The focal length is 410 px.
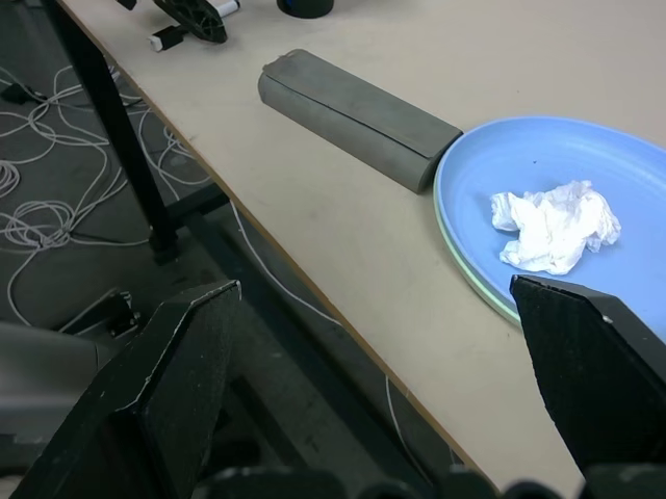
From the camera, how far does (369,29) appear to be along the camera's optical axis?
388mm

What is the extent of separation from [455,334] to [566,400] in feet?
0.473

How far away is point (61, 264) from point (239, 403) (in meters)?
0.563

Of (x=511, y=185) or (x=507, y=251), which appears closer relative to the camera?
(x=507, y=251)

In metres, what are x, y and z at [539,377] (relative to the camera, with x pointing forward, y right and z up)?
(0.089, 0.045, -0.028)

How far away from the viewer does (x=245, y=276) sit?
931 millimetres

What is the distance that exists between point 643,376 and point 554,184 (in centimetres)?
24.6

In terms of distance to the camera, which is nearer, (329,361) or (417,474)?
(417,474)

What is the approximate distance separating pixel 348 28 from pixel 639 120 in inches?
10.38

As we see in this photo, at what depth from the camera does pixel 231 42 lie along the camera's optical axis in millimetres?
367

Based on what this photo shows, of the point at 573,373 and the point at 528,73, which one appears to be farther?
the point at 528,73

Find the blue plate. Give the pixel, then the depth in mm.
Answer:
(540,156), 286 mm

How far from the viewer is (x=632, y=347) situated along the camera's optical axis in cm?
6.4

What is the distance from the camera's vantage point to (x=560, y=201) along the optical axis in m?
0.242

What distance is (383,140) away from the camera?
10.68 inches

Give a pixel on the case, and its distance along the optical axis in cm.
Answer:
[355, 116], 28.1 cm

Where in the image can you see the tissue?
(555, 226)

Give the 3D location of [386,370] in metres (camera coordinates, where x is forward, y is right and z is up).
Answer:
(0.212, 0.028, -0.063)

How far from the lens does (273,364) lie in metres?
0.865

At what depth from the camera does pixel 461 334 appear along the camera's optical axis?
0.221 meters
